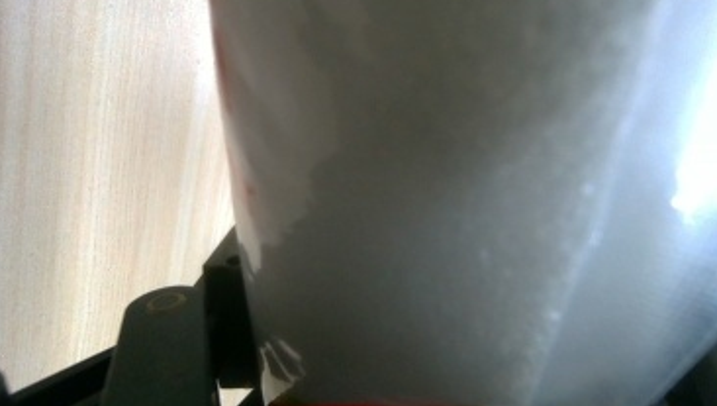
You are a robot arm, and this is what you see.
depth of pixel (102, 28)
about 6.1 inches
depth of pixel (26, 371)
about 6.7 inches
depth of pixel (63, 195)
about 6.4 inches
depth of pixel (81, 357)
about 7.6 inches
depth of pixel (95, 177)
about 6.8 inches
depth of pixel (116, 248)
about 7.6 inches
